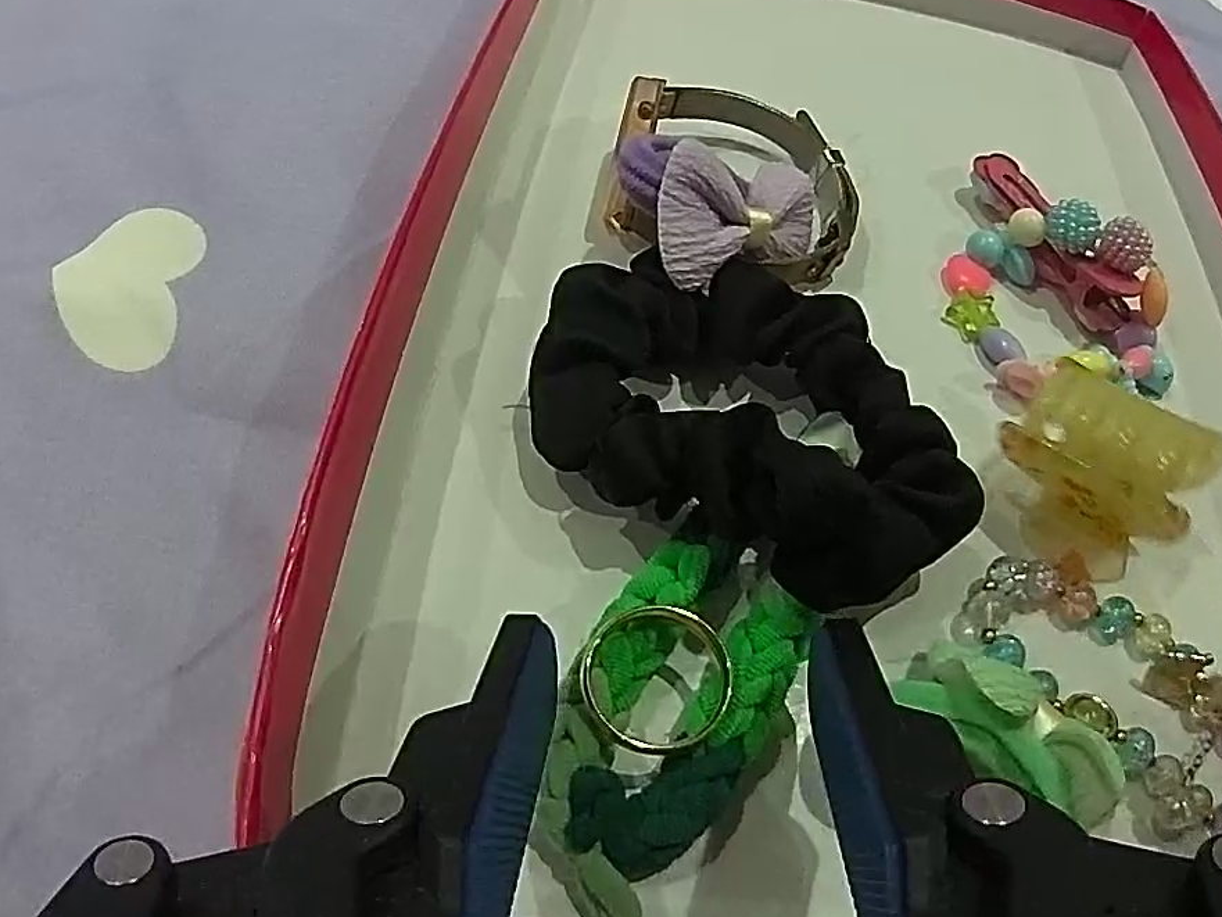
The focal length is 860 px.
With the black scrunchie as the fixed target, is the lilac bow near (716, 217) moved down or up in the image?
down
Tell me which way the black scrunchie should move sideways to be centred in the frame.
left
